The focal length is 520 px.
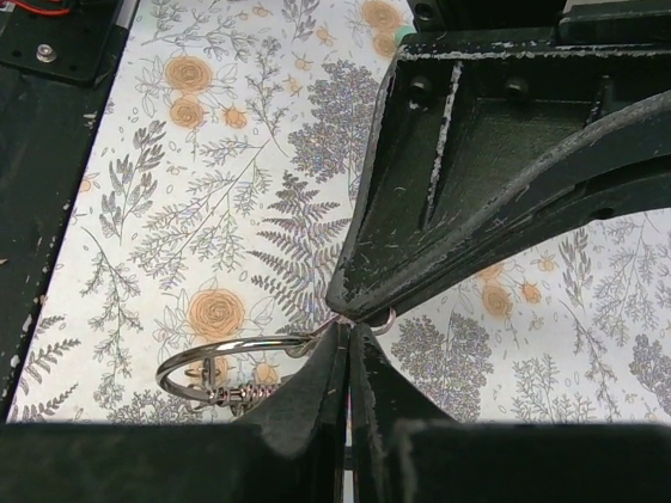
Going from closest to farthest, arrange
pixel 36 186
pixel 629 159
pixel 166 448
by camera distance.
pixel 166 448
pixel 629 159
pixel 36 186

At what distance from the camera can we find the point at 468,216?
0.141 m

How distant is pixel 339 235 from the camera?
0.432m

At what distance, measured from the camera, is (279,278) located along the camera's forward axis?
0.402 metres

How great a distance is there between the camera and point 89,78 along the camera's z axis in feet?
1.369

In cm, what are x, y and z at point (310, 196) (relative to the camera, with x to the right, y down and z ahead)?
(-2.1, -4.6, 43.9)

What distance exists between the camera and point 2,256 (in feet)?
1.161

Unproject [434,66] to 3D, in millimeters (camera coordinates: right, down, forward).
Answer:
(29, -54, 152)

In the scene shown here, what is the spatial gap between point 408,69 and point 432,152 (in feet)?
0.086

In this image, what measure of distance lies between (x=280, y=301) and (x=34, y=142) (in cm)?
21.7

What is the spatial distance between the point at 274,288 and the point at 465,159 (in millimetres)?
269

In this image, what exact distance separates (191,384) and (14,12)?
1.074ft

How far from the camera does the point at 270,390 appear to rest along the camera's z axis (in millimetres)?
366

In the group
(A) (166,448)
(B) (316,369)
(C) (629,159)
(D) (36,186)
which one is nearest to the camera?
(A) (166,448)

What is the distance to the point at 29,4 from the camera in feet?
1.398

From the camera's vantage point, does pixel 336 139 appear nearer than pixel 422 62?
No

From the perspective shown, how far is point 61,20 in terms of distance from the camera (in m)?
0.430

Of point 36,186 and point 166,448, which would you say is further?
point 36,186

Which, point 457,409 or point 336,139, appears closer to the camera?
point 457,409

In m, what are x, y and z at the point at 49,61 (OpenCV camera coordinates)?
(-0.223, -0.148, 0.413)

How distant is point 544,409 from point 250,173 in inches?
12.34

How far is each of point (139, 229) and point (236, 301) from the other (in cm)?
8.9

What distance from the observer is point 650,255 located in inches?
20.59
